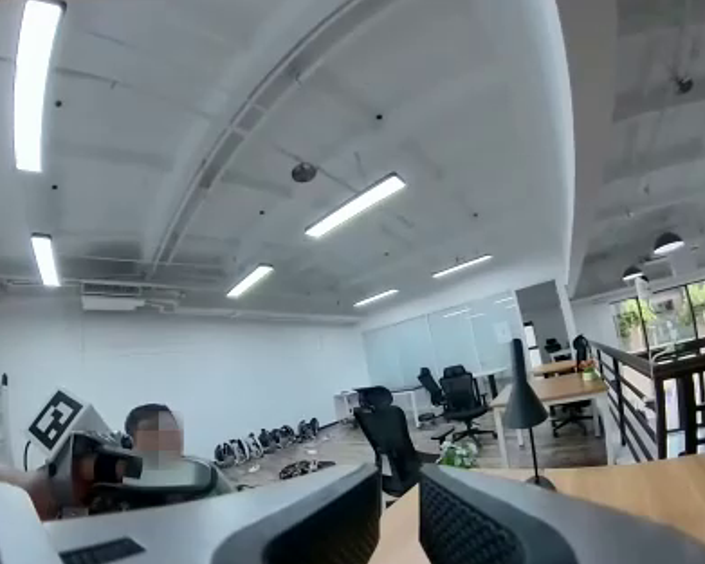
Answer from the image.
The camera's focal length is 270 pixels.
**Compare pixel (505, 337) with pixel (228, 136): which one is closer to the camera?**
pixel (228, 136)

**nearer the camera? pixel (229, 213) or pixel (192, 352)**
pixel (229, 213)

**depth from camera for pixel (431, 258)
Measure in metres.**
5.96 m

**Find the distance between pixel (431, 258) and pixel (215, 289). Measure in metres.**
4.43 m

